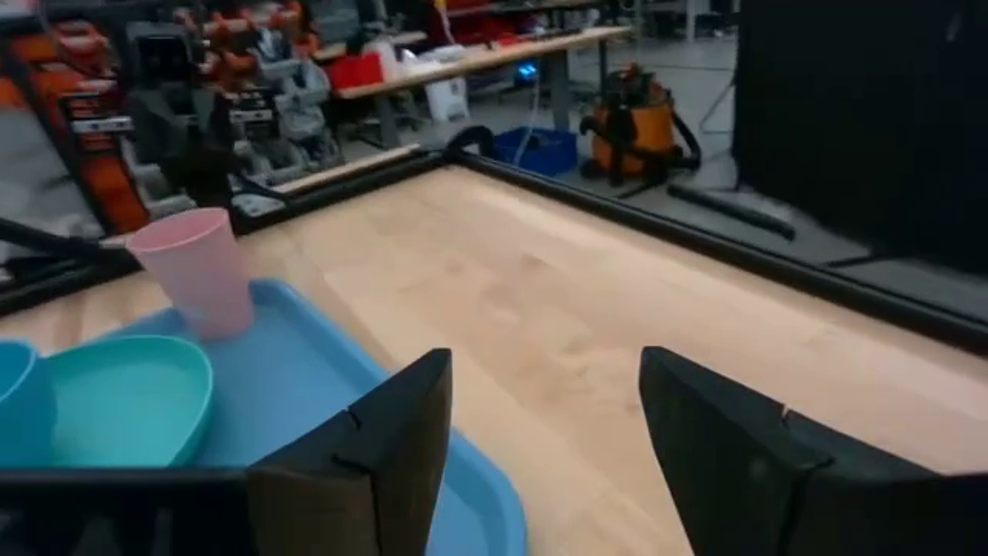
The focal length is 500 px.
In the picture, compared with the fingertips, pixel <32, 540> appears lower.
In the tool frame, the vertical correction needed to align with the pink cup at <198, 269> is 8.3 cm down.
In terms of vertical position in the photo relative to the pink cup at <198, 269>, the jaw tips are further down.
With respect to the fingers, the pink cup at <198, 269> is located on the left.
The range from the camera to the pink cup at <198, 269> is 42.8 cm.
